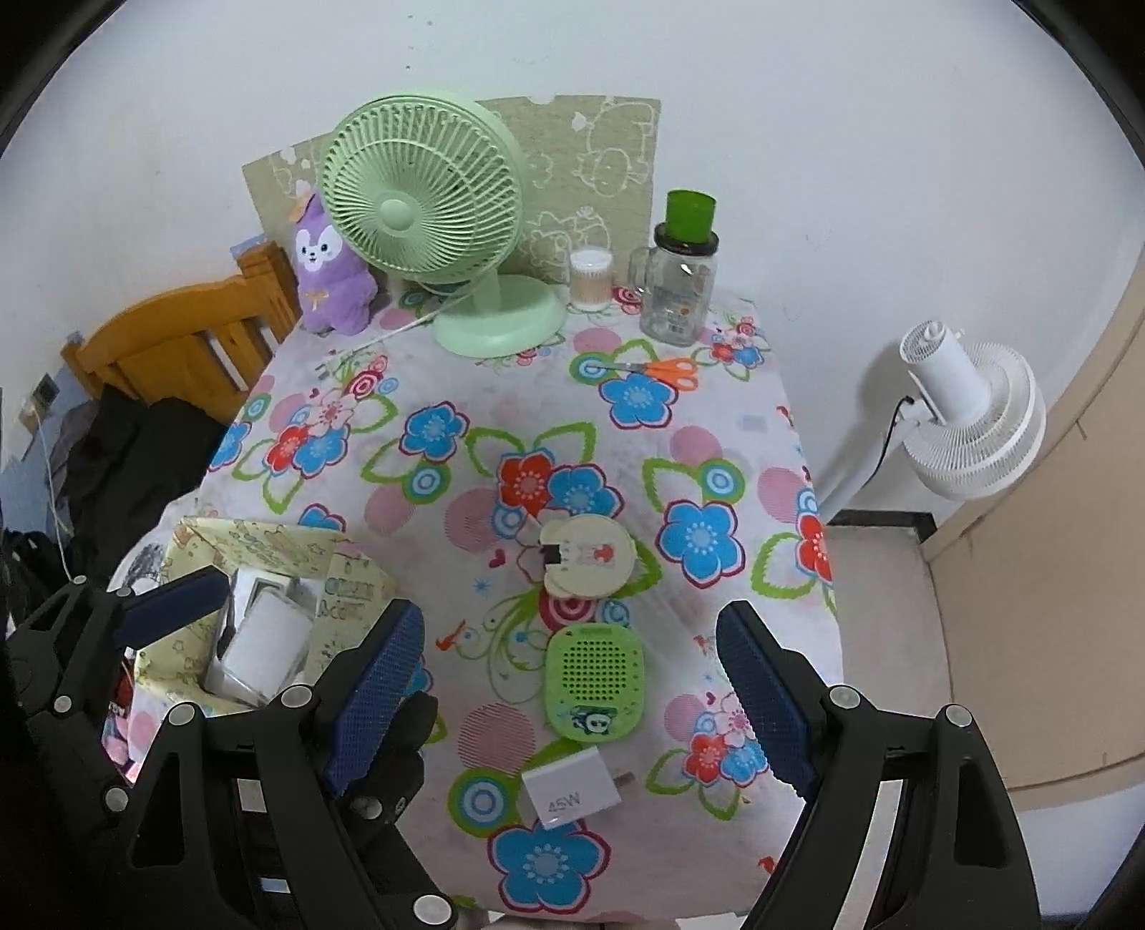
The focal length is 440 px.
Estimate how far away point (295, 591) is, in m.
0.333
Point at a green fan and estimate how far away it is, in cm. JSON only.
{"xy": [419, 179], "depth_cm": 27.7}
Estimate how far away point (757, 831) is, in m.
0.231
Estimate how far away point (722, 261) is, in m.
0.541
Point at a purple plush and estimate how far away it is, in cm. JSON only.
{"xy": [335, 282], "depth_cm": 48.4}
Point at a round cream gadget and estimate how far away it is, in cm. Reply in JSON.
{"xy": [598, 554], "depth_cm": 35.4}
